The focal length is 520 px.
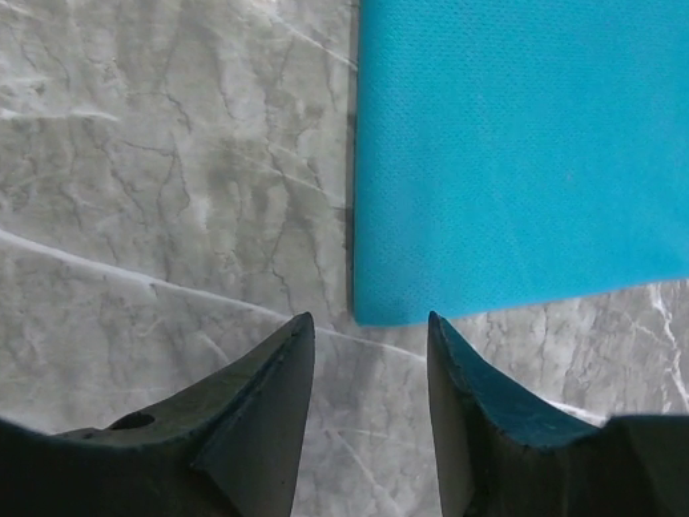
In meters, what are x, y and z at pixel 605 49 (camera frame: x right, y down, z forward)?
(0.081, -0.065, 0.156)

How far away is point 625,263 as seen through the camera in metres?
0.190

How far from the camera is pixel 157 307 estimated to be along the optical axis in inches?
6.01

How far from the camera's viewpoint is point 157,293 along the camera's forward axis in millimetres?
151

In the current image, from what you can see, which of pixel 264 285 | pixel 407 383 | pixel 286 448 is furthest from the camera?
pixel 407 383

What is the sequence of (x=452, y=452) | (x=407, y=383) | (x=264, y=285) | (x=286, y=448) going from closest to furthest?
(x=452, y=452) < (x=286, y=448) < (x=264, y=285) < (x=407, y=383)

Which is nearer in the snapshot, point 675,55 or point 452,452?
point 452,452

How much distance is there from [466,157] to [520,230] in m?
0.033

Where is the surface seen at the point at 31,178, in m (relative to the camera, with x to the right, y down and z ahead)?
(-0.076, -0.019, 0.133)

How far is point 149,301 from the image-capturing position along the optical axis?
15.2 cm

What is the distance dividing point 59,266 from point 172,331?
1.35 inches

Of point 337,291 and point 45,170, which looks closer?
point 45,170

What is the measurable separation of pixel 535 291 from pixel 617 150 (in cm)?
5.5

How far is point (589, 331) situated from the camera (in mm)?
210

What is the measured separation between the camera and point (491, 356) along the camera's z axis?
0.198 meters

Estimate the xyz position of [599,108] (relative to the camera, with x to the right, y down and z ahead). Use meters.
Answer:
(0.083, -0.049, 0.163)

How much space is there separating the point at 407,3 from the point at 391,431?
14.5 centimetres

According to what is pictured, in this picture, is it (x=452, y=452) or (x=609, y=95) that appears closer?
(x=452, y=452)

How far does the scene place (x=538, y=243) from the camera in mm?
173

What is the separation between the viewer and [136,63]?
0.131 m

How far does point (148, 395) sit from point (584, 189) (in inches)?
6.10

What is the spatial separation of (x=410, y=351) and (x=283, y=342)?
0.075 metres

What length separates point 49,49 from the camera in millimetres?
125
